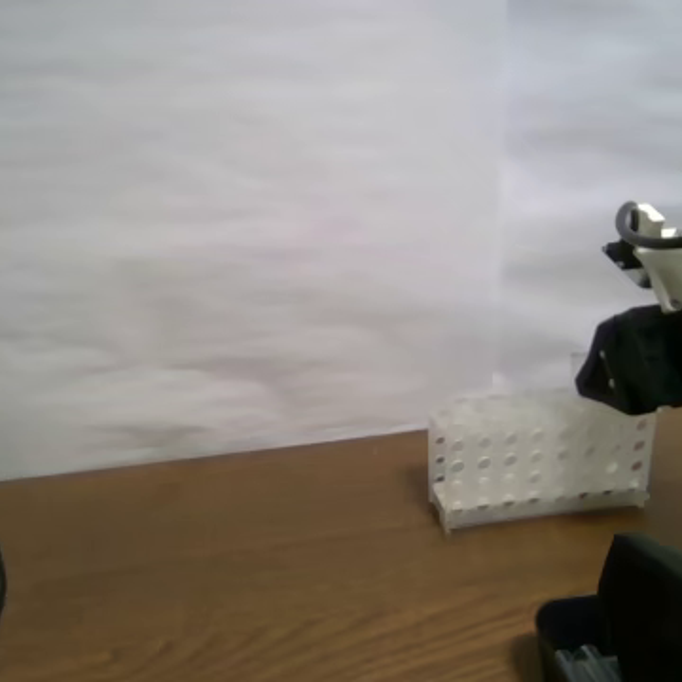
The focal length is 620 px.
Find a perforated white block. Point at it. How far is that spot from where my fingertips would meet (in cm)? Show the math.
Where the fingertips would meet: pixel (299, 570), depth ≈ 9.6 cm
Perforated white block: pixel (540, 453), depth ≈ 50.8 cm
Forward = object depth − fingertip depth = 50.8 − 9.6 = 41.2 cm
Right of the fingertips ≈ 20.2 cm
Down from the fingertips ≈ 5.7 cm
Total distance = √(forward² + right² + down²) = √(41.2² + 20.2² + 5.7²) = 46.2 cm
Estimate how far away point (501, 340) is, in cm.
66.6
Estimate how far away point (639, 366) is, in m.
0.391
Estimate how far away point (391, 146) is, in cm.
58.6
